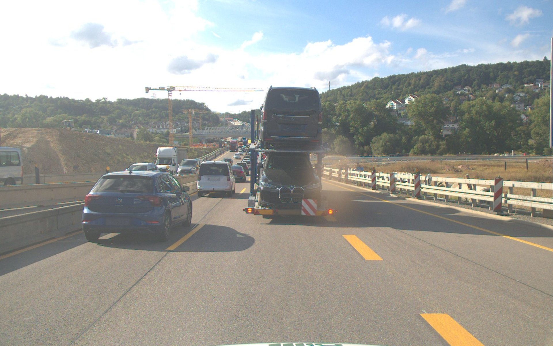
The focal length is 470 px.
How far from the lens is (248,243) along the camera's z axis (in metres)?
9.66

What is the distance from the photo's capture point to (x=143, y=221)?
8.97m

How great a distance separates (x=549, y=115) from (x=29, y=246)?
13.6 meters

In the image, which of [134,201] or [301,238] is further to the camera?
[301,238]

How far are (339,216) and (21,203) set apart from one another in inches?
441

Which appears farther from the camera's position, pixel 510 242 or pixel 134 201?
pixel 510 242

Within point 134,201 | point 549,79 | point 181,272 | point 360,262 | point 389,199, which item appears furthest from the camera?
point 389,199

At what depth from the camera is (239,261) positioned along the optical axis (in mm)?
7735

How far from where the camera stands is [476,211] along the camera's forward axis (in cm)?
1665

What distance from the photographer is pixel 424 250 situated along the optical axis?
8946 mm

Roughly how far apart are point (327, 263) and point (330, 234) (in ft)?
11.1

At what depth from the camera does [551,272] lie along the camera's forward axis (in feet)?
23.0

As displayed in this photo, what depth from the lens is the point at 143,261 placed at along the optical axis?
7691mm

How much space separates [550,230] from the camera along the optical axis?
39.5 ft

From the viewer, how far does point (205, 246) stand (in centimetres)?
914

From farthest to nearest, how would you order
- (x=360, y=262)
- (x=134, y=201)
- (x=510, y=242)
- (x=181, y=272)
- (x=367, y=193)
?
(x=367, y=193)
(x=510, y=242)
(x=134, y=201)
(x=360, y=262)
(x=181, y=272)

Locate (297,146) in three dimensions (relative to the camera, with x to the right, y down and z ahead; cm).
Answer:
(50, -69, 1456)

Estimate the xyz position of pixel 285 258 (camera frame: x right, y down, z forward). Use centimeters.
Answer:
(8, 145, 799)

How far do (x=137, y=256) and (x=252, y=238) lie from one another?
2905 mm

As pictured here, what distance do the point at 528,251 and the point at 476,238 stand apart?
1533 mm

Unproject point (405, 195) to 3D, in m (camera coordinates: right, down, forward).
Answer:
(7.12, 1.35, 26.56)

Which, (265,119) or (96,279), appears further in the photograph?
(265,119)

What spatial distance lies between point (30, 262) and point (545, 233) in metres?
11.2
